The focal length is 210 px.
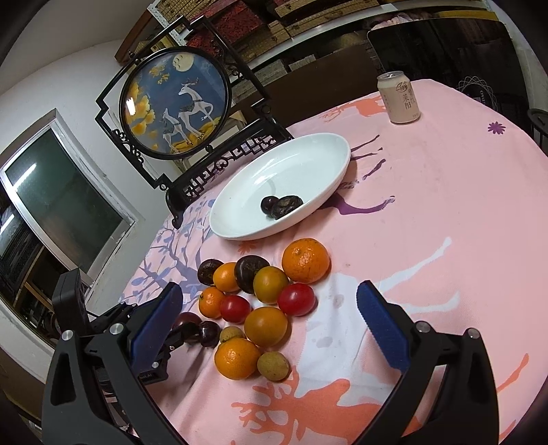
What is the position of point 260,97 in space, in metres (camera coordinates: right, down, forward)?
(-0.065, -0.737, 1.076)

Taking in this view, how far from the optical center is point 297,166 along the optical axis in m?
0.37

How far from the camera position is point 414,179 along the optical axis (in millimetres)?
201

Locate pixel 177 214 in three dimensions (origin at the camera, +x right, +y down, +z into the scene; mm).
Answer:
(-263, -25, 553)

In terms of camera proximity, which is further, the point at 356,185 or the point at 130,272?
the point at 130,272

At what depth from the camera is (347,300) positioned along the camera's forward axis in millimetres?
162

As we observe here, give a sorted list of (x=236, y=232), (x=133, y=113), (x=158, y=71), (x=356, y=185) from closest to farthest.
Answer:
(x=356, y=185), (x=236, y=232), (x=158, y=71), (x=133, y=113)

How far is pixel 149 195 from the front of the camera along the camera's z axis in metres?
1.30

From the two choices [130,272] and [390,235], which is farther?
[130,272]

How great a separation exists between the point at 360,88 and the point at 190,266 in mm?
1097

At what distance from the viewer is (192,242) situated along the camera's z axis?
409 millimetres

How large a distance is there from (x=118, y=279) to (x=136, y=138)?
1.03 meters

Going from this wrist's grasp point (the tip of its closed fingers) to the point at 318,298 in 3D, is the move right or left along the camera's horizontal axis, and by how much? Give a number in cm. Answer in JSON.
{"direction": "right", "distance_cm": 4.2}

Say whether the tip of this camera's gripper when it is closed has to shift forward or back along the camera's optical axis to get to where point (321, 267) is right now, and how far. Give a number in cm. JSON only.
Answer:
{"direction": "forward", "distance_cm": 5.4}

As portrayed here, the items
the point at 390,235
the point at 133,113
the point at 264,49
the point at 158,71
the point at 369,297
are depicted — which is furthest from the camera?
the point at 264,49

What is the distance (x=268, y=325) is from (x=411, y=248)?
0.14m

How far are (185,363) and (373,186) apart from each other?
1.046 ft

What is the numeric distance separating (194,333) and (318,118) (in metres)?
0.56

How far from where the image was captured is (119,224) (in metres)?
1.19

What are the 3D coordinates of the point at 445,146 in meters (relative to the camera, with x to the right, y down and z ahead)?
(0.235, -0.104, 0.197)

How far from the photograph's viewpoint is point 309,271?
182 millimetres

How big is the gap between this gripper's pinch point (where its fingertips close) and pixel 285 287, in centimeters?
6.3

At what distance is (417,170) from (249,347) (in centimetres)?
26.4

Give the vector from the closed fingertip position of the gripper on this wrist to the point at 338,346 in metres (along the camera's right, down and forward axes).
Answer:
(0.051, 0.059, 0.008)

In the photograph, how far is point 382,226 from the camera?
19.2cm

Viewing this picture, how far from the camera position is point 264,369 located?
0.14m

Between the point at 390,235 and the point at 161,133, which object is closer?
the point at 390,235
